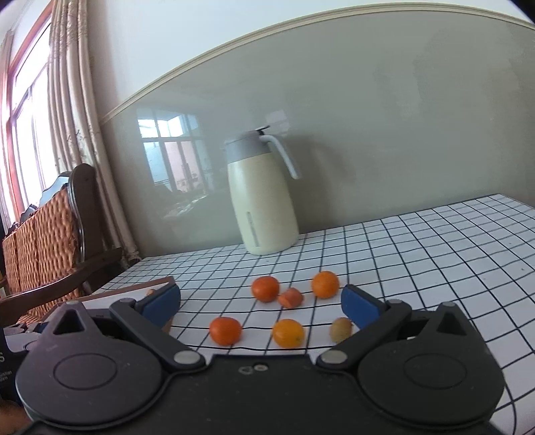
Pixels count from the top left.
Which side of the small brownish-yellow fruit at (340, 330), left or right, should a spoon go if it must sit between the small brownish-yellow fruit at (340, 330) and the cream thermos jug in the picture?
Left.
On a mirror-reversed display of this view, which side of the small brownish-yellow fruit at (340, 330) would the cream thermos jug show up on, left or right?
Right.
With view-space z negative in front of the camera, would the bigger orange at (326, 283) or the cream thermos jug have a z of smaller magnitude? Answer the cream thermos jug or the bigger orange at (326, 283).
The bigger orange.
